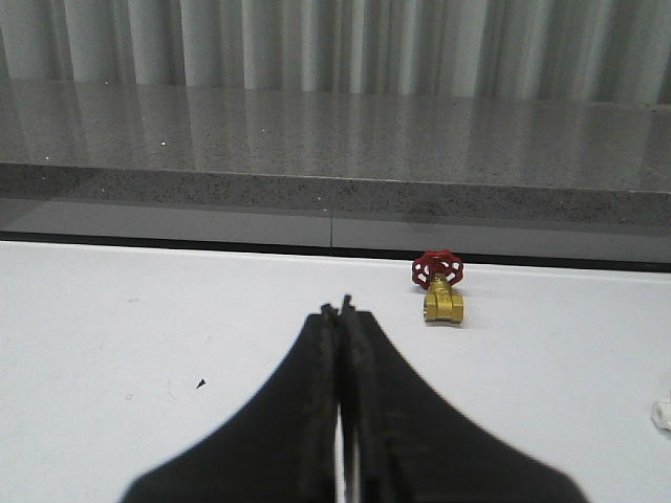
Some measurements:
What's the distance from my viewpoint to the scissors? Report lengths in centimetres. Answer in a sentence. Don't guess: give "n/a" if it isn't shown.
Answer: n/a
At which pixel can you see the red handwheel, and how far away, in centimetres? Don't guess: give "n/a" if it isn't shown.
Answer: (437, 262), 51.4 centimetres
